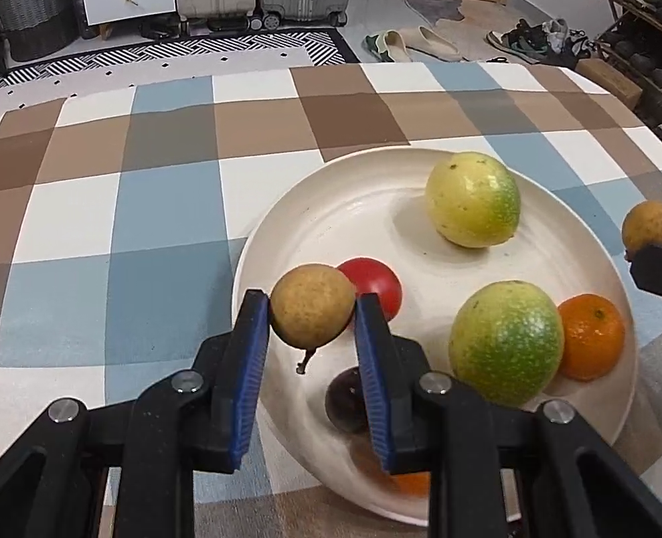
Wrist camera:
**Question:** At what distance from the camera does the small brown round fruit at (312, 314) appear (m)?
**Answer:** 0.119m

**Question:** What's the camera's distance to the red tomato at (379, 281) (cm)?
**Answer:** 17.2cm

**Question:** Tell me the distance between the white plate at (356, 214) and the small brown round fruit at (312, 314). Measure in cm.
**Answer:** 11.7cm

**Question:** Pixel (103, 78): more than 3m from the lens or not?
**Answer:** Nope

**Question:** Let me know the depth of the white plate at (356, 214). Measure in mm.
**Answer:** 226mm

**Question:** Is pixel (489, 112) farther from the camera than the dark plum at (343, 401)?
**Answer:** Yep

